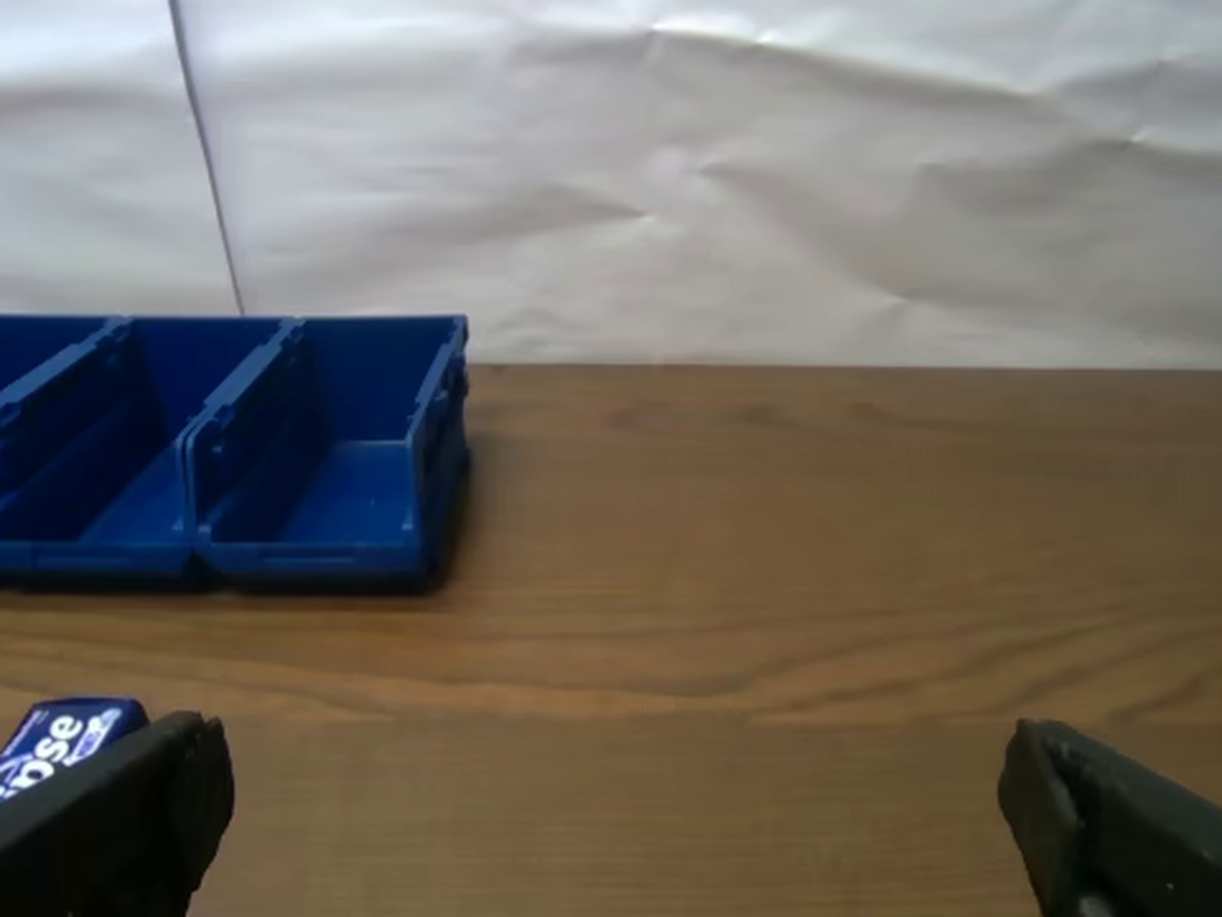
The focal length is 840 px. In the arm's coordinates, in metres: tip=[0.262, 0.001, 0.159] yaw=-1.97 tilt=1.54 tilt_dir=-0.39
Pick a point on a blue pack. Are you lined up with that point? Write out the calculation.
Blue pack: at (72, 727)
Going straight down, the gripper lands: below the image
Error right in the image ≈ -0.193 m
Error up in the image ≈ 0.126 m
Image right, in the arm's axes = (cos(yaw), sin(yaw)) = (cos(-1.97), sin(-1.97)) = (-0.389, -0.921)
Image up, in the arm's axes = (-sin(yaw), cos(yaw)) = (0.921, -0.389)
Move = error right * image right + error up * image up = -0.193 * (-0.389, -0.921) + 0.126 * (0.921, -0.389) = (0.191, 0.129) m
Target = tip + move = (0.262, 0.001) + (0.191, 0.129) = (0.453, 0.130) m
Length of the move = sqrt(0.191^2 + 0.129^2) = 0.230 m
Lined up (within 0.02 m)? 0.230 >= 0.02, so no
